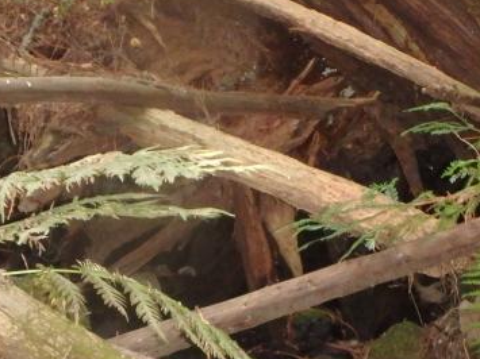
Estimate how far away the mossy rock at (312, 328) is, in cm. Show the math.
Edges: (289, 327), (335, 327)
True size ~ 27.5 cm
Size in pixels = 335 - 289 = 46 px
Focal length ~ 880 px
Depth = focal length * true size / size in pixels = 880 * 27.5 / 46 = 526.1 cm
